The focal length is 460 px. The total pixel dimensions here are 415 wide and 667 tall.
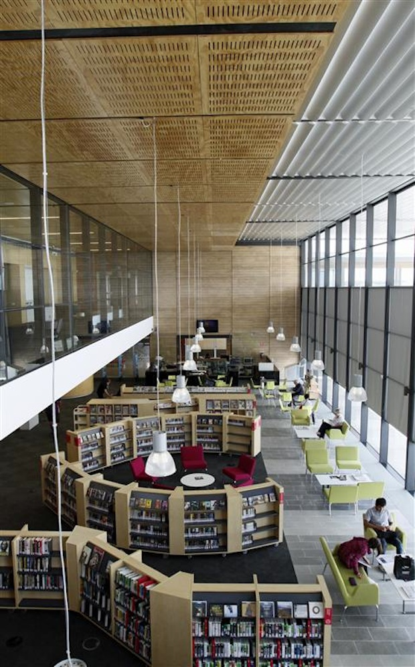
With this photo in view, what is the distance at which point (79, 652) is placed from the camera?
5.55m

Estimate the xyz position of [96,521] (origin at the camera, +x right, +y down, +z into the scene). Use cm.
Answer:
(-202, 340, 830)

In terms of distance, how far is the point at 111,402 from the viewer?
13344 mm

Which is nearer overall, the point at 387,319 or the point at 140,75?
the point at 140,75

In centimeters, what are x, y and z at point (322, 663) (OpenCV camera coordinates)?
(131, 375, 520)

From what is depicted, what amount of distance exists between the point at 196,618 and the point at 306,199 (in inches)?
394

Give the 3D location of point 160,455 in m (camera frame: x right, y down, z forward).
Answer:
(-0.50, 1.28, 4.84)

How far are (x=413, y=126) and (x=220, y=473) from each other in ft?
26.9

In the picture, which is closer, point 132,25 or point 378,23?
point 132,25

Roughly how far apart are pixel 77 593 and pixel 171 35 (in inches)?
257

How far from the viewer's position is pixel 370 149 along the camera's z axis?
7.73 meters

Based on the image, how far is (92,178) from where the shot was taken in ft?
22.9

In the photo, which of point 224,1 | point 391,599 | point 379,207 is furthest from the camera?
point 379,207

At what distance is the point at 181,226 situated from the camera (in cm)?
1259

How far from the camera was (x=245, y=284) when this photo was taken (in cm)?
2264

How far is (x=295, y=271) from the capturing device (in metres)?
22.3

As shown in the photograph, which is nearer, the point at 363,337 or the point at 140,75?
the point at 140,75

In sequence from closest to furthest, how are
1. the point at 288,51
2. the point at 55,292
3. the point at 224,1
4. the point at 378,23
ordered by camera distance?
the point at 224,1 < the point at 288,51 < the point at 378,23 < the point at 55,292

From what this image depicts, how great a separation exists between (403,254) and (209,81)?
7810 mm

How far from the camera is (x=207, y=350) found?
899 inches

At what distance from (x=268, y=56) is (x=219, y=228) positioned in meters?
10.1

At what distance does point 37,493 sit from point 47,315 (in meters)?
4.55

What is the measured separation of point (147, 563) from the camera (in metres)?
7.70
